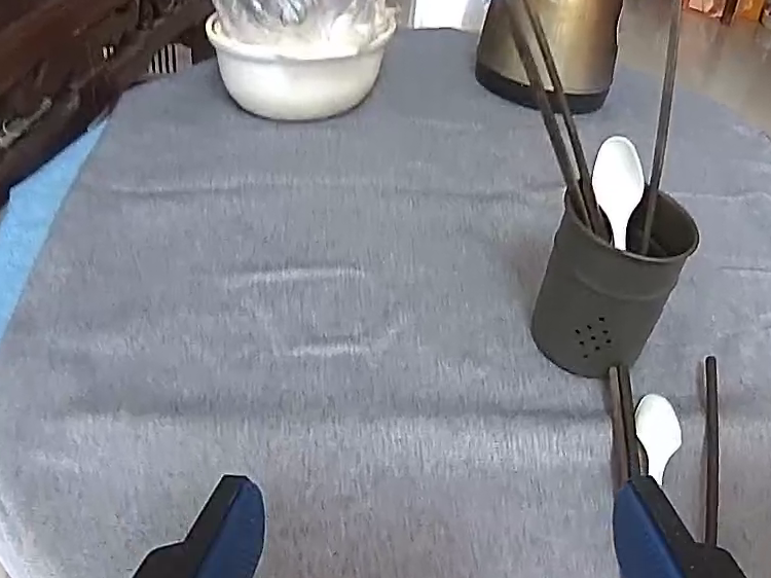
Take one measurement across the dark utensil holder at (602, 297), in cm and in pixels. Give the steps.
Real span ≈ 7.2 cm
Edges: (547, 263), (667, 298)
Span in pixels = √((667 - 547)² + (298 - 263)²) = 125 px
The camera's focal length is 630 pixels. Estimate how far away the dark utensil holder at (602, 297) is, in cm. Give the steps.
Distance = focal length × real span / span in pixels = 630 × 7.2 / 125 = 36.3 cm
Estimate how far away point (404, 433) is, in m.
0.338
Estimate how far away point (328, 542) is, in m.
0.289
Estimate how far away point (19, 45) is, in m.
0.409
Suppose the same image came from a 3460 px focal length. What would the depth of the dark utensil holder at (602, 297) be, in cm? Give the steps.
Distance = focal length × real span / span in pixels = 3460 × 7.2 / 125 = 199.3 cm
